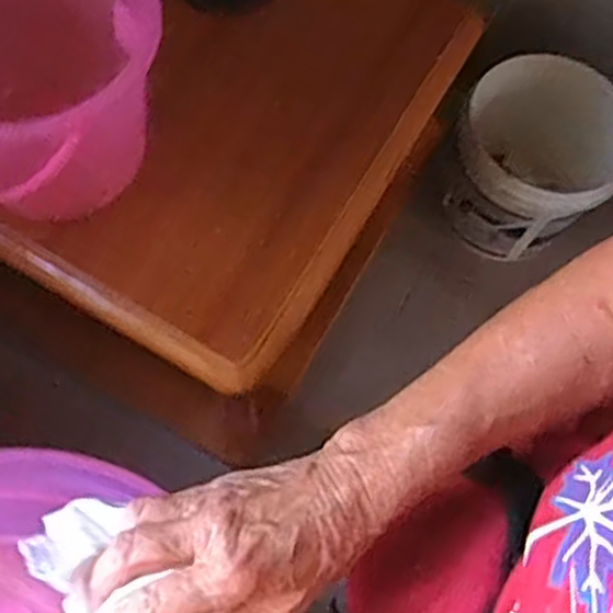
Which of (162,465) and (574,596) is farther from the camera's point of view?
(162,465)

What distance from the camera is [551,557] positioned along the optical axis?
1.022 feet

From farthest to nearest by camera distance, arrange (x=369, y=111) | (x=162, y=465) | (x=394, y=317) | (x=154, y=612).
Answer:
(x=394, y=317) > (x=162, y=465) > (x=369, y=111) > (x=154, y=612)

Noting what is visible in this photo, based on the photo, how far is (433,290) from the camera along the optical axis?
1455mm

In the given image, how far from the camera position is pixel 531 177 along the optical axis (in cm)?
145.0

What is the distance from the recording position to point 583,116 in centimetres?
134.8

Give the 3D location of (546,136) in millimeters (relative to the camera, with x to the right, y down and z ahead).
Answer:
(406, -289, 1383)

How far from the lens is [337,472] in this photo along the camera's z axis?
38.4 centimetres

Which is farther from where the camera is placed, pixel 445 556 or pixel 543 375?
pixel 445 556

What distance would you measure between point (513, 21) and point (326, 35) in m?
0.41

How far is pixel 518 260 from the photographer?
4.540ft

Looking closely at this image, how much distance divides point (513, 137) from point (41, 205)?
2.869 ft

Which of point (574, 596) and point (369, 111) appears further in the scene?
point (369, 111)

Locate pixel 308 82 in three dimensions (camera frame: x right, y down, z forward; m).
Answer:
(0.003, -0.312, 1.117)

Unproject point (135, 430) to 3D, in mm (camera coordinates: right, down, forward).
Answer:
(-267, 193, 1262)

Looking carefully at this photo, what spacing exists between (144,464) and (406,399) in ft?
3.16

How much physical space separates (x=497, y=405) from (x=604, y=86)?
1065 millimetres

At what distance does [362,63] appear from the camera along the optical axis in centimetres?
108.4

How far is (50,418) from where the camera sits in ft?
4.05

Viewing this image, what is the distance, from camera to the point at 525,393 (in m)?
0.39

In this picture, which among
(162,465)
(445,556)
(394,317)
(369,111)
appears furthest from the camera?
(394,317)

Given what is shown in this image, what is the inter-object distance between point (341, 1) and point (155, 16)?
1.490 feet

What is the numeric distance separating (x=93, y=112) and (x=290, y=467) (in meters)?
0.46
